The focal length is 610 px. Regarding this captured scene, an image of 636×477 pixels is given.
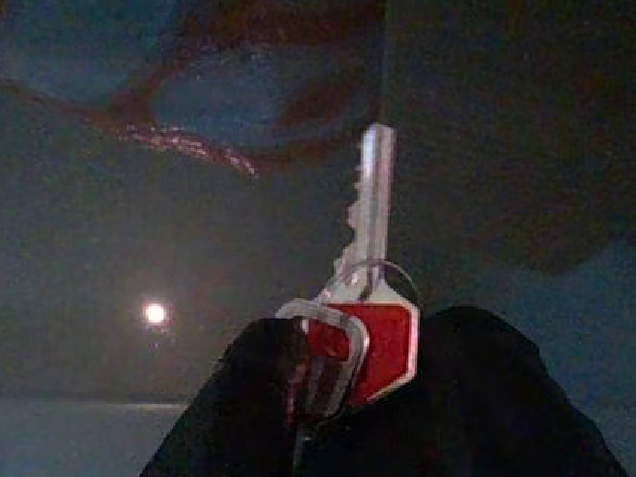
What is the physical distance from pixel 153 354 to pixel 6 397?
0.103 ft

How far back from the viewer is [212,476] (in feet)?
0.212

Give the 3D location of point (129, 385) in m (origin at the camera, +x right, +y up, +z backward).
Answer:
(-0.038, -0.029, -0.119)

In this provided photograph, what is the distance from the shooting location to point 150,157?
14.1cm

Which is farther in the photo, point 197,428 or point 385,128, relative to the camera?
point 385,128

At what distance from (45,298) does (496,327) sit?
9.4 centimetres

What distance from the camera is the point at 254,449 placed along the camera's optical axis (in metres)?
0.068

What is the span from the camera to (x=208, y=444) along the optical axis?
0.223 ft

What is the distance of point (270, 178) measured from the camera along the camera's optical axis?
5.25 inches

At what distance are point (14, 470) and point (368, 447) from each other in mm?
69

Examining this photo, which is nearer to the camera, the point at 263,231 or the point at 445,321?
the point at 445,321

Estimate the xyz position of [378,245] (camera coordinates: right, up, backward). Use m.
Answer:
(0.011, -0.001, -0.107)

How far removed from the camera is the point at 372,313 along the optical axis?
0.101m

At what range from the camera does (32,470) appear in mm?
113

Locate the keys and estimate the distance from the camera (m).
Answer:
(362, 313), 0.101 m

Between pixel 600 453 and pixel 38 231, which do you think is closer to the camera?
pixel 600 453

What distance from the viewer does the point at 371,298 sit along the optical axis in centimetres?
10.3

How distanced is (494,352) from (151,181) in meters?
0.088
